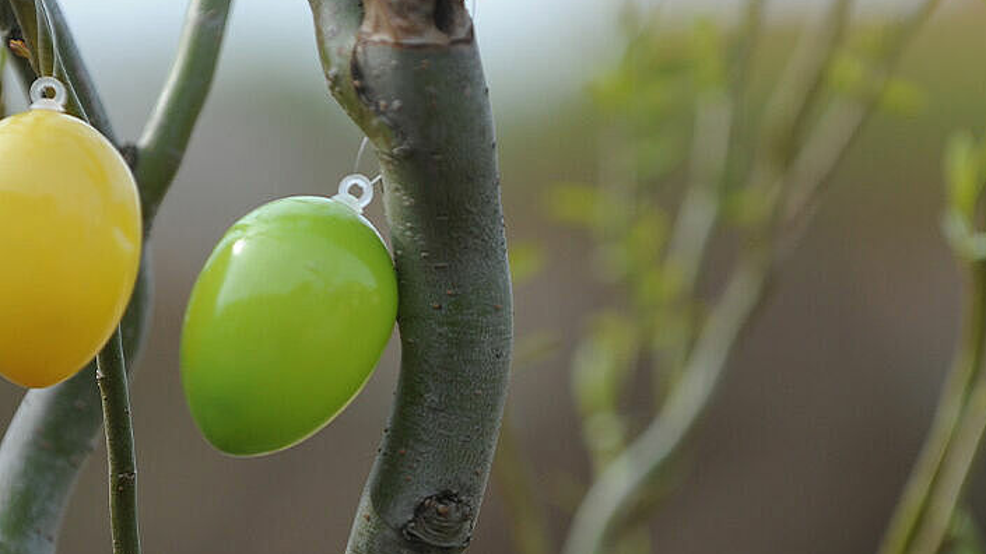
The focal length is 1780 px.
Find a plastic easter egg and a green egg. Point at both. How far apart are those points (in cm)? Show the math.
Plastic easter egg: at (41, 244), depth ≈ 34.4 cm
Green egg: at (286, 323), depth ≈ 37.4 cm
Difference across the image ≈ 4.6 cm
Depth difference = 37.4 − 34.4 = 3.0 cm
Total distance = √(difference across the image² + depth difference²) = √(4.6² + 3.0²) = 5.5 cm
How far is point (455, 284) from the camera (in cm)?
35.8
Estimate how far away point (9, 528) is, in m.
0.393
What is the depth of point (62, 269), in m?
0.344
